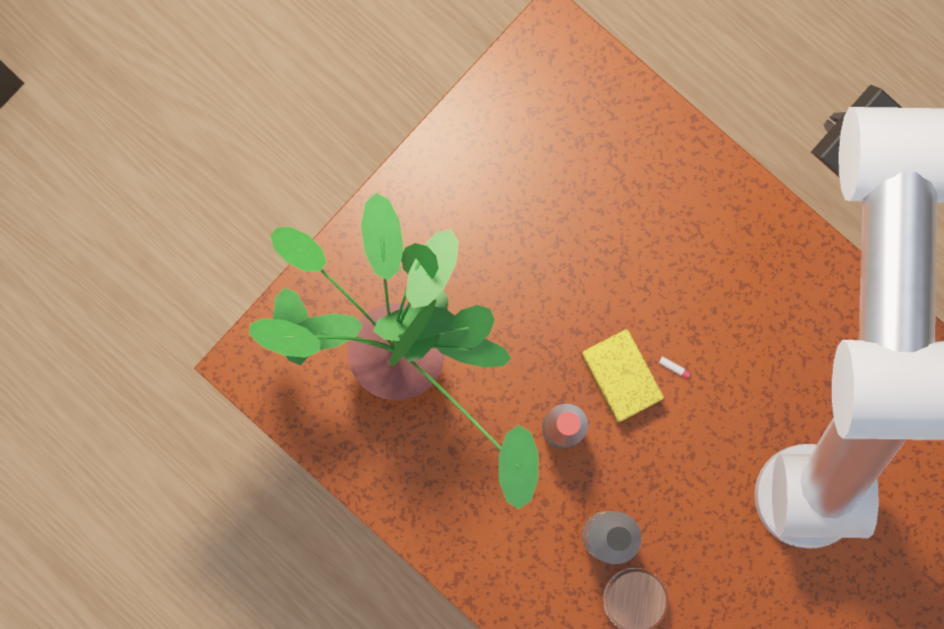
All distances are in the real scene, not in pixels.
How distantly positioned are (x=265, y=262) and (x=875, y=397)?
4.654 ft

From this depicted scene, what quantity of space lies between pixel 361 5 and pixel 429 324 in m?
1.14

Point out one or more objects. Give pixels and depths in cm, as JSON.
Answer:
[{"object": "sponge", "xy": [621, 375], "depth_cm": 222.9}, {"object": "battery", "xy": [675, 368], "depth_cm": 225.7}]

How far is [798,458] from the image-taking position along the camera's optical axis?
2.11 meters

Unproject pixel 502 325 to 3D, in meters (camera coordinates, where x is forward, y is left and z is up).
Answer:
(2.273, -0.043, -0.016)

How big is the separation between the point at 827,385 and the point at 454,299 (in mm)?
524

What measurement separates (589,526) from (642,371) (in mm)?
227

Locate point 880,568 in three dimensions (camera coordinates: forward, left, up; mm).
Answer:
(2239, -553, -344)

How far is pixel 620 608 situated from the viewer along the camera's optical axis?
86.47 inches

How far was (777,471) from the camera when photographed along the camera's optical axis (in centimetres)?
214.9

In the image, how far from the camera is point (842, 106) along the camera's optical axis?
9.639 ft

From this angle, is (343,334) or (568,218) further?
(568,218)

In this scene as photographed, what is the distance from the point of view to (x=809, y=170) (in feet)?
9.60

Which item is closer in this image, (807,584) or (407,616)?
(807,584)

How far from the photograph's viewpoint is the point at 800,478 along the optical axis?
81.96 inches

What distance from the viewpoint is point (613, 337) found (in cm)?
223.4

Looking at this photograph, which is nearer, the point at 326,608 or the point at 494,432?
the point at 494,432

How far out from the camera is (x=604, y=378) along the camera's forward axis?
87.71 inches
